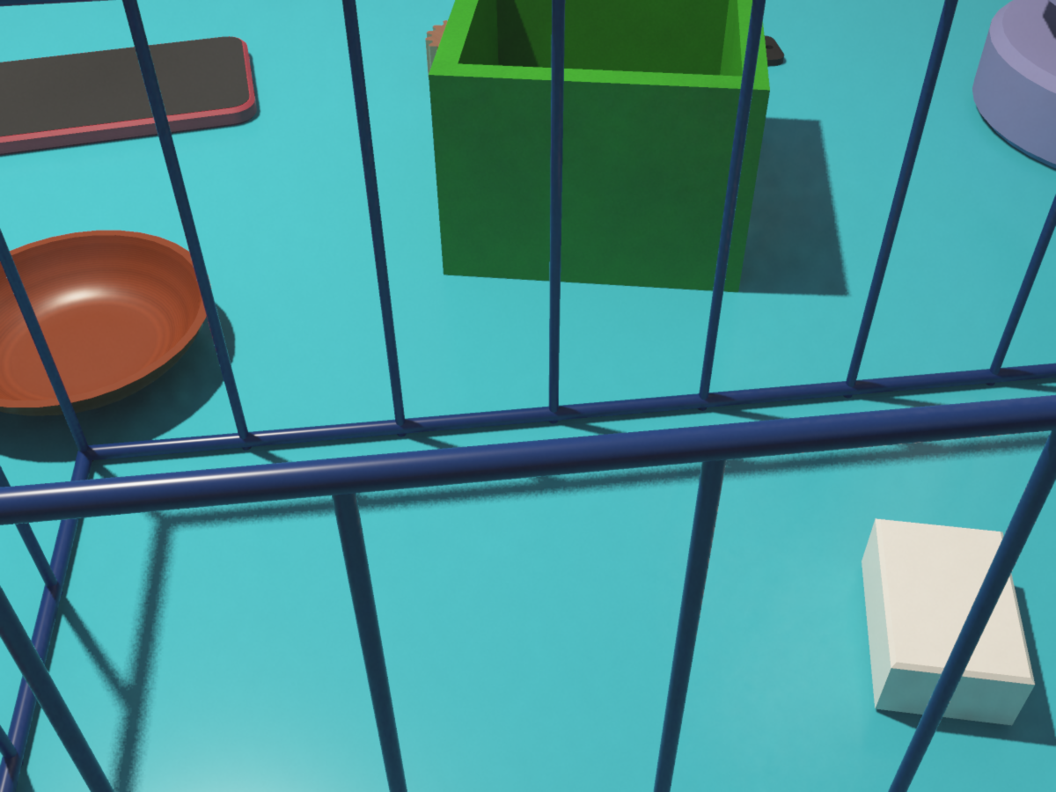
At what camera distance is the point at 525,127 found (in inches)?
13.92

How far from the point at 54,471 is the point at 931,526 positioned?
0.250 meters

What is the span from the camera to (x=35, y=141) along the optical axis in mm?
457

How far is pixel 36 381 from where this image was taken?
353 mm

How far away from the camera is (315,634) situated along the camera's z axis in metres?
0.288

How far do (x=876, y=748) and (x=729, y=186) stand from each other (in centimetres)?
14.5

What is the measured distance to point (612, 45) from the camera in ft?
1.438

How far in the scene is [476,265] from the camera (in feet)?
1.292

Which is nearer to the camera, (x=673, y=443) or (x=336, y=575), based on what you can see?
(x=673, y=443)

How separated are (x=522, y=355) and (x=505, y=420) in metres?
0.035

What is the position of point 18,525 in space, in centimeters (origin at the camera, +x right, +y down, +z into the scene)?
(-12.7, 3.2, 27.6)

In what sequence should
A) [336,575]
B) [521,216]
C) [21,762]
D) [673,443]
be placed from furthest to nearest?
1. [521,216]
2. [336,575]
3. [21,762]
4. [673,443]

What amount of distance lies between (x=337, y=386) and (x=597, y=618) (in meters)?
0.120

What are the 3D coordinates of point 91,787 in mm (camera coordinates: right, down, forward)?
(-69, 62, 176)

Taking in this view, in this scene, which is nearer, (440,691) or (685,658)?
(685,658)

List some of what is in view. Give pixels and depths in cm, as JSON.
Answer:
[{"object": "block", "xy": [929, 617], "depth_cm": 26.6}]

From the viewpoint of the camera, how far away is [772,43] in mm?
520

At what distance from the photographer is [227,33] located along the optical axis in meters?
0.539
